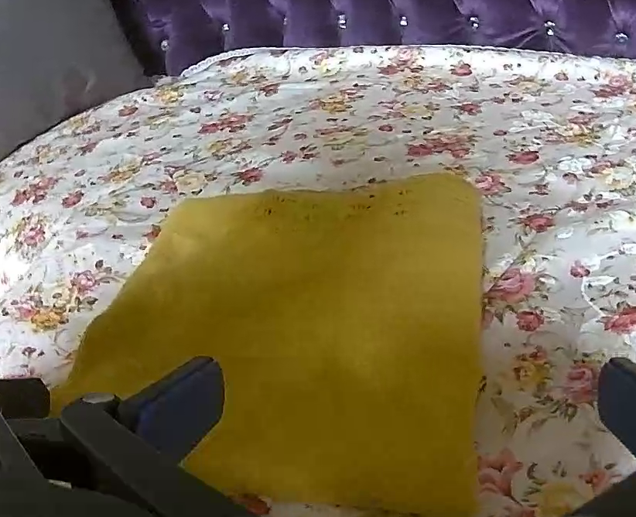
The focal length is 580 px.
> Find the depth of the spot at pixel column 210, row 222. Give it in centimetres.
39 centimetres.
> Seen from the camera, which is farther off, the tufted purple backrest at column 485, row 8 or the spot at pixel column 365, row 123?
The tufted purple backrest at column 485, row 8.
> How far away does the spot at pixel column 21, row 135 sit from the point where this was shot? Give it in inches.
27 inches.
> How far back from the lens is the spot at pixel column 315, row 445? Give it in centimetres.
24 centimetres.
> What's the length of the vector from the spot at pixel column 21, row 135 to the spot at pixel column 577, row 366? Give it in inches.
27 inches.
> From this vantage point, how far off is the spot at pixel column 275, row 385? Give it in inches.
10 inches.
